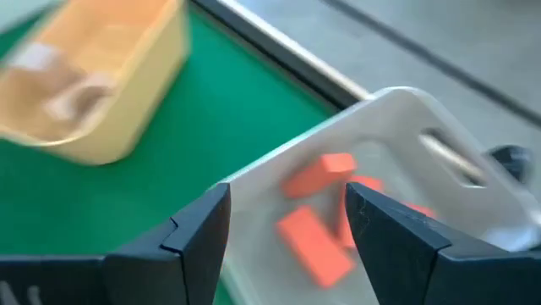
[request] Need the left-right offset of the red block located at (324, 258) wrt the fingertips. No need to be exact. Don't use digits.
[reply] Right by three centimetres.
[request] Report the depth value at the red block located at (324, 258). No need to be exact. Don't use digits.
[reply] Twenty-one centimetres.
